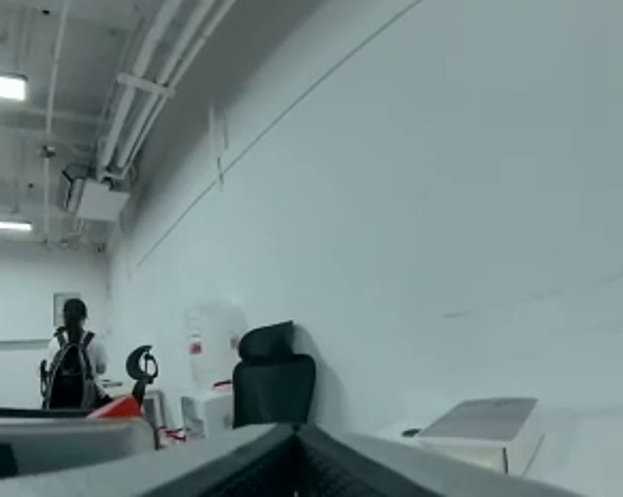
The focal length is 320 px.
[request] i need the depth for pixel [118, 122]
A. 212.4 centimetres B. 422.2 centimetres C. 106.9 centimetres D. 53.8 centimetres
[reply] A
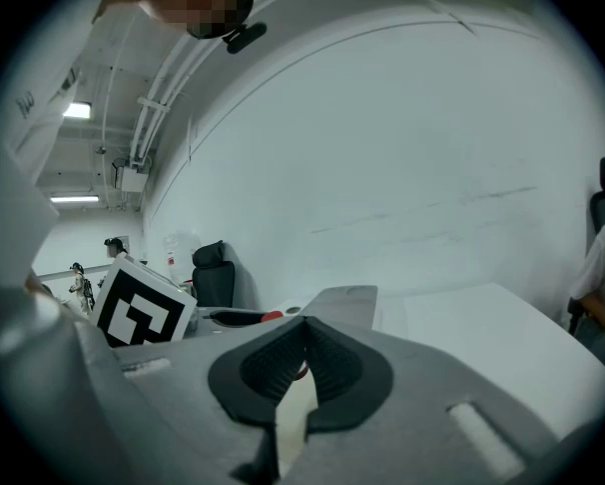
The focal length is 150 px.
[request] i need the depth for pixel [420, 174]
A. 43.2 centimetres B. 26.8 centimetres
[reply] A
